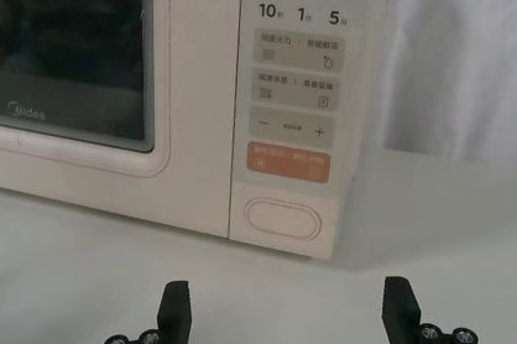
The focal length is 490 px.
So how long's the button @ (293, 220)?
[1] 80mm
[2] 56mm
[2] 56mm
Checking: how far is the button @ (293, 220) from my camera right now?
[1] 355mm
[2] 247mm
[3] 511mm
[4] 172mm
[1] 355mm
